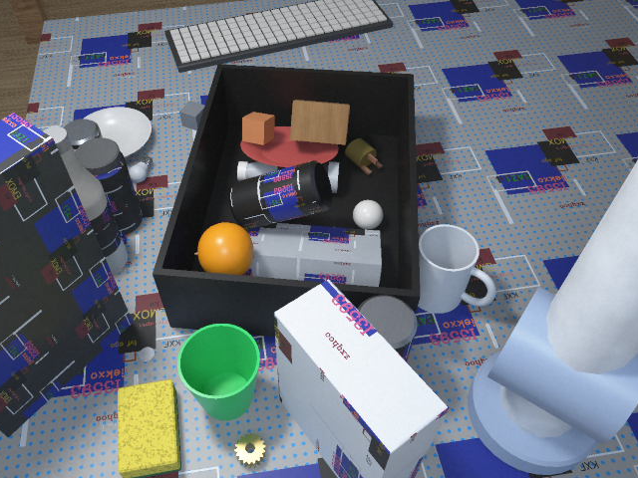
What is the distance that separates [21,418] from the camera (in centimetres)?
66.0

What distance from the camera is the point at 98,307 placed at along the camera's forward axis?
678 millimetres

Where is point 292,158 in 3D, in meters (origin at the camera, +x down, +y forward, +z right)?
(-0.119, 0.875, -0.040)

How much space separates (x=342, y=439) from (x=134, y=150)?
1.906 feet

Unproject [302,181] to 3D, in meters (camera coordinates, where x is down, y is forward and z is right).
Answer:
(-0.070, 0.725, -0.021)

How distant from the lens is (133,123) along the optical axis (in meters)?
0.98

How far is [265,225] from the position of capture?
2.654 ft

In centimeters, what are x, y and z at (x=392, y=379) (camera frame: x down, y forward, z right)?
(11.9, 50.4, 6.1)

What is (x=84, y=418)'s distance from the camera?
2.213 feet

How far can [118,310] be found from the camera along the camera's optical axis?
714mm

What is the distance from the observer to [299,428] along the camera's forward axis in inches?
26.65

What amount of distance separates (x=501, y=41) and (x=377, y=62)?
9.96 inches

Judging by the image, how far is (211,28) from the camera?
45.36 inches

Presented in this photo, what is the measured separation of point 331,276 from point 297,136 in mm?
231

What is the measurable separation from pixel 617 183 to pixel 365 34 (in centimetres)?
54.2

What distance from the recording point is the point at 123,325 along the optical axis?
2.426 ft
